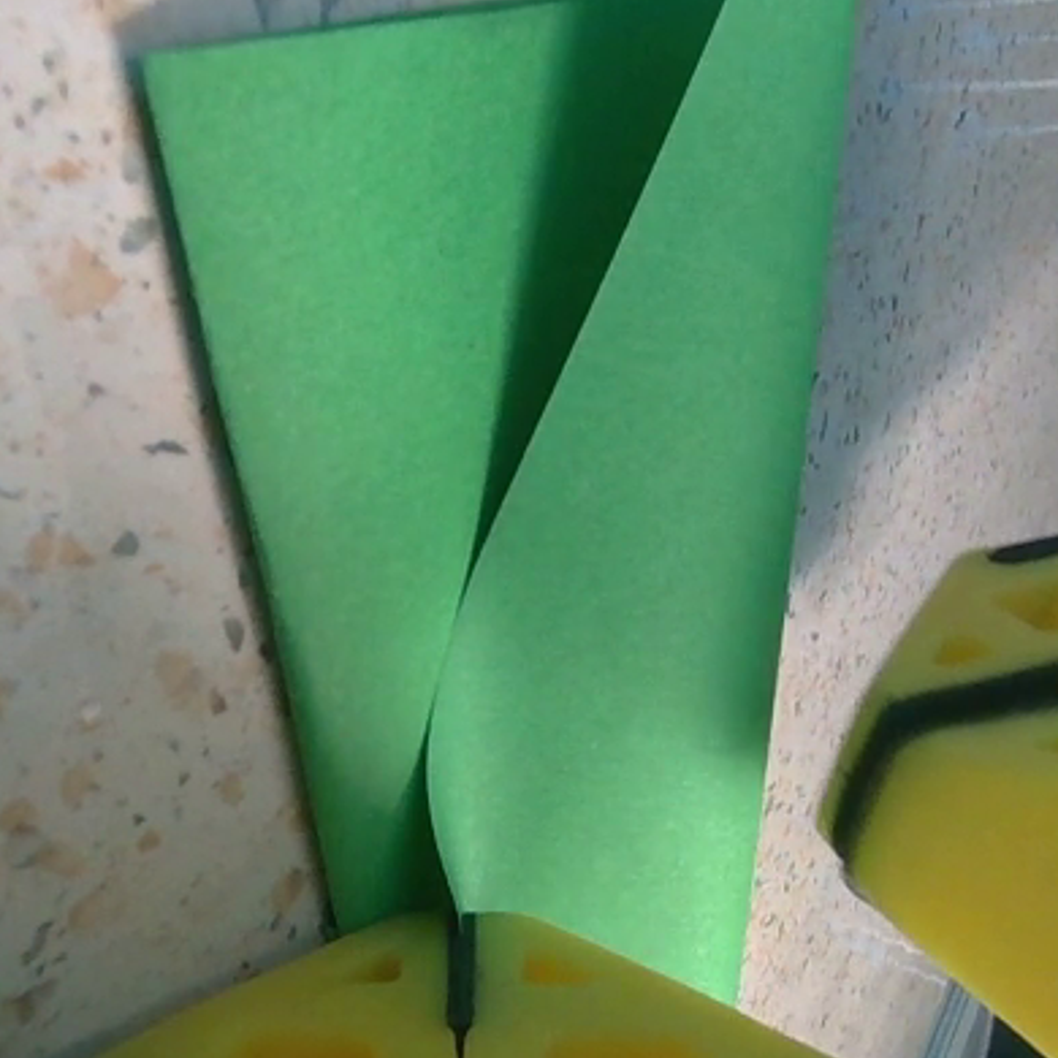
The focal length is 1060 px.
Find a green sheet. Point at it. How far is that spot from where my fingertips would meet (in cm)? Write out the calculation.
Where the fingertips would meet: pixel (461, 972), depth ≈ 9.3 cm
Green sheet: pixel (505, 245), depth ≈ 8.1 cm
Forward = object depth - fingertip depth = 8.1 - 9.3 = -1.2 cm
Right of the fingertips ≈ 0.3 cm
Down from the fingertips ≈ -6.0 cm
Straight-line distance = √(forward² + right² + down²) = √((-1.2)² + 0.3² + (-6.0)²) = 6.1 cm
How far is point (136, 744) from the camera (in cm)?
6.7
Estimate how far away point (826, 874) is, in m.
0.228
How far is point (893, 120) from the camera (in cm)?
16.2
